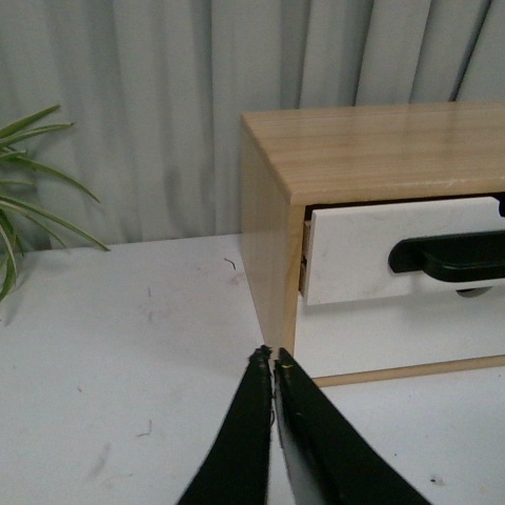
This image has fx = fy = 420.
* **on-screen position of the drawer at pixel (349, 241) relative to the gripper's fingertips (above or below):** above
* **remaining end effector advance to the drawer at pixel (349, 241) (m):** 0.190
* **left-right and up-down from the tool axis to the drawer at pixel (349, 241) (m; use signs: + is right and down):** 0.084, 0.071
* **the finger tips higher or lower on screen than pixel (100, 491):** higher
